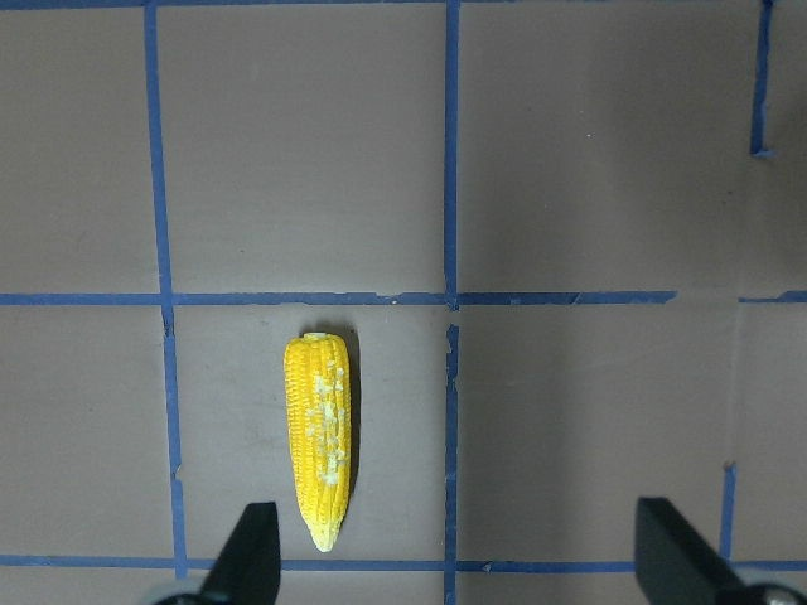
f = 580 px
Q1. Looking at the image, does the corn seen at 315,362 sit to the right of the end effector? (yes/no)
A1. no

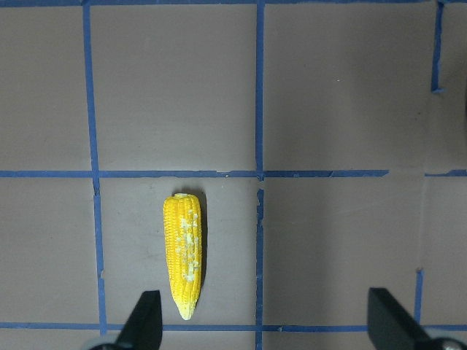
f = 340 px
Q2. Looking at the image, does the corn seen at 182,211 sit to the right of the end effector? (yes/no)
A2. no

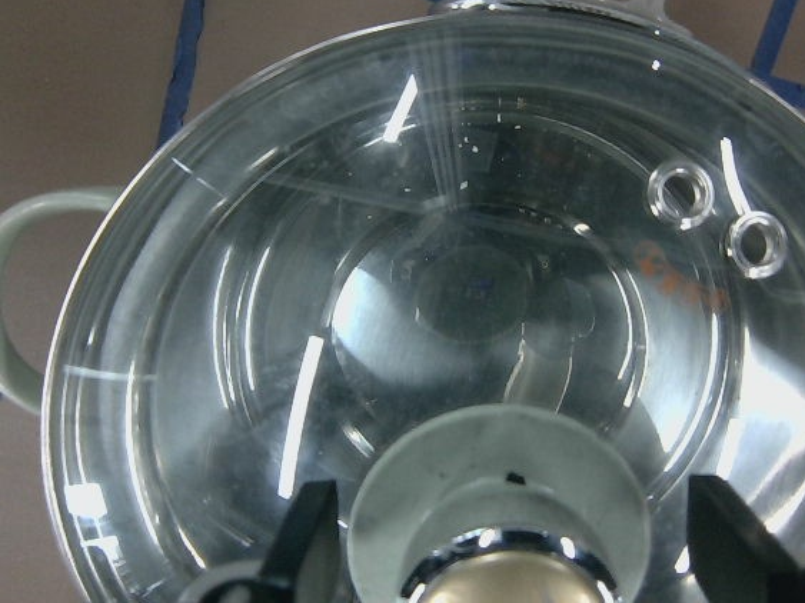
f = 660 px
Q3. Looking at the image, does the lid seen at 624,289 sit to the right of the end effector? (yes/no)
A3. yes

